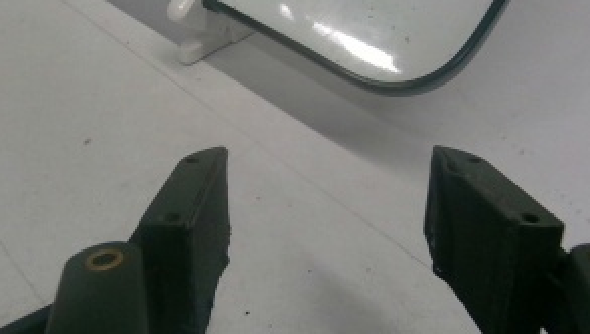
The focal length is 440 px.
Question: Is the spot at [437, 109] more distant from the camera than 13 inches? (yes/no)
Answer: No

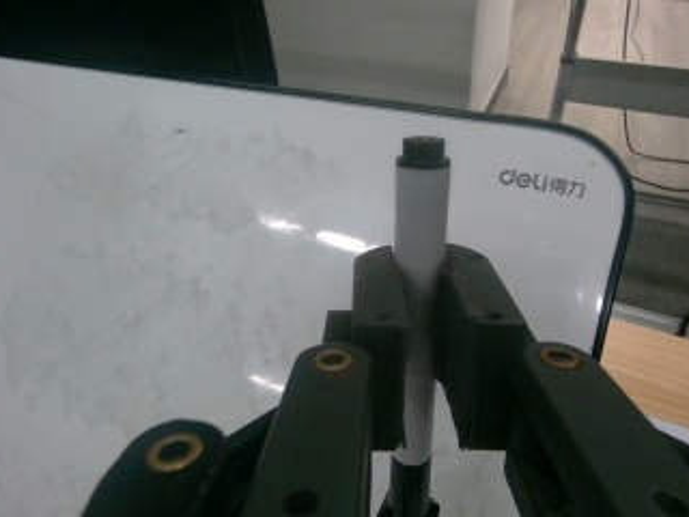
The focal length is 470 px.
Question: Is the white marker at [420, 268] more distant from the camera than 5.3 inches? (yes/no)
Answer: No

